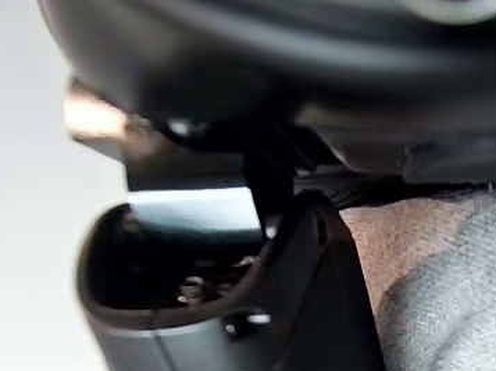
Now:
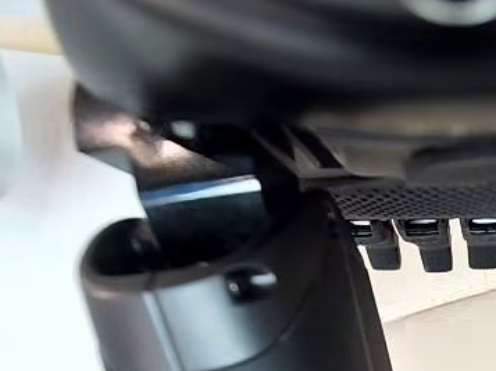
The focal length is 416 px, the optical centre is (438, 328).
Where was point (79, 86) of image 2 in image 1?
on the gripper
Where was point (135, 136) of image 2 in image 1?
on the gripper
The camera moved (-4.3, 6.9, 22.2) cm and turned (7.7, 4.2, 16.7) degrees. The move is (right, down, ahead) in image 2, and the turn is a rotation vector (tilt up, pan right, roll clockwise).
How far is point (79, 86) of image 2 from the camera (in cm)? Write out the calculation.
Match in image 1: it moves with the camera, so can't triangulate
Estimated depth ≈ 4.9 cm
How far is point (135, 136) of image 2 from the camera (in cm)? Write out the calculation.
Match in image 1: it moves with the camera, so can't triangulate
Estimated depth ≈ 4.9 cm
